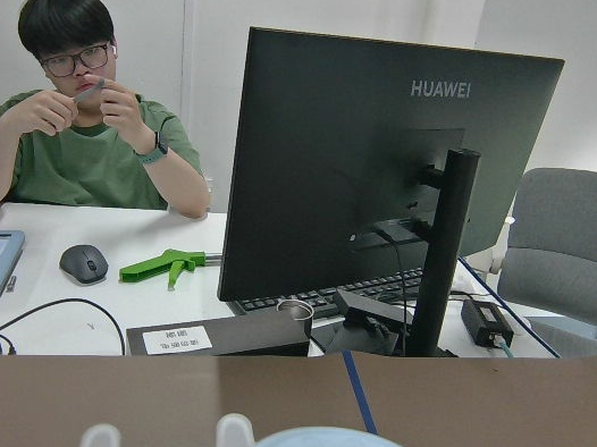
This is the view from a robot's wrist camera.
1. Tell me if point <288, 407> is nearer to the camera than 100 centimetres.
Yes
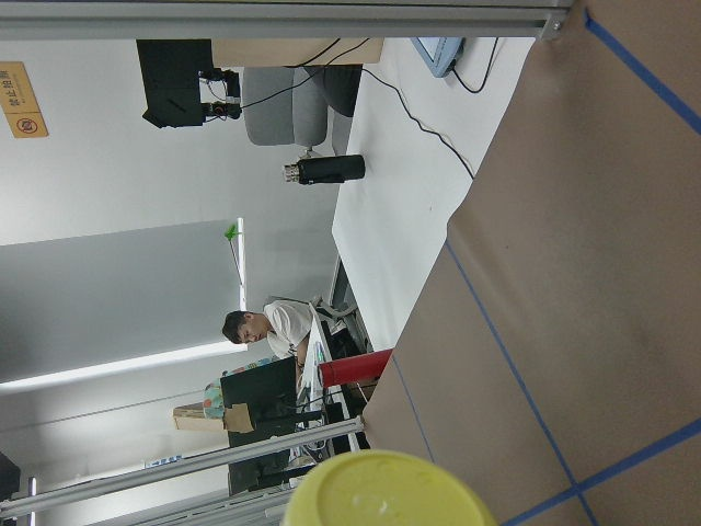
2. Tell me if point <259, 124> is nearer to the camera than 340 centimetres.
Yes
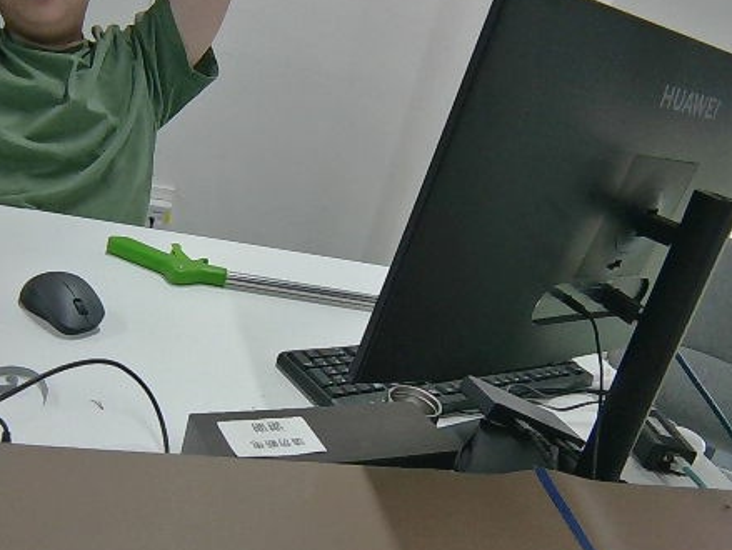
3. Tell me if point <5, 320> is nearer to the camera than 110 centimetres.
Yes
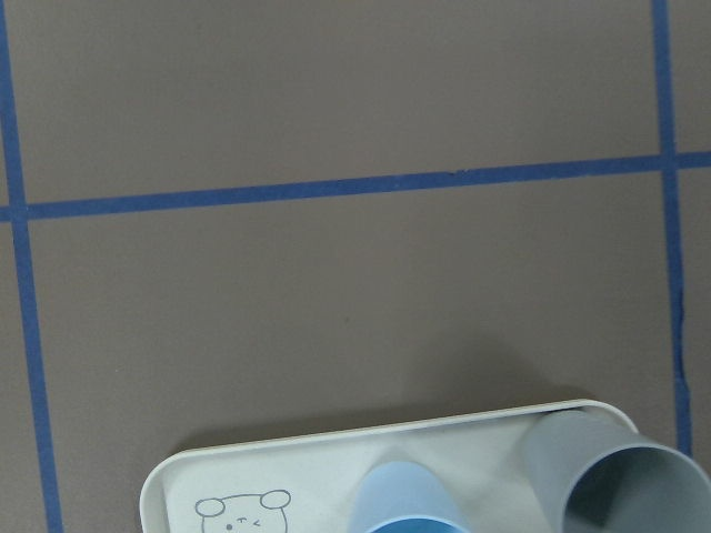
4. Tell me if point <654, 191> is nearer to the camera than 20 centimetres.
No
